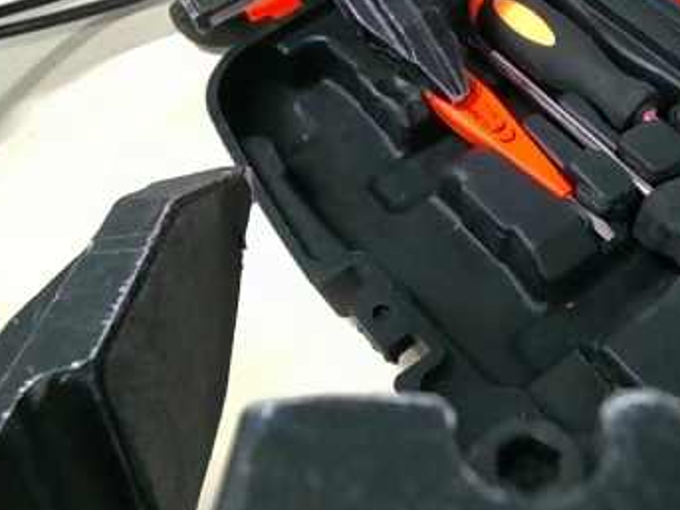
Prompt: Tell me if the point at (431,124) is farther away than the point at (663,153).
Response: Yes

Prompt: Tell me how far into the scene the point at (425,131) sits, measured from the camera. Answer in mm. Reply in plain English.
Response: Looks like 263 mm.

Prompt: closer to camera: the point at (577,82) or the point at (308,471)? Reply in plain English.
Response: The point at (308,471) is closer to the camera.

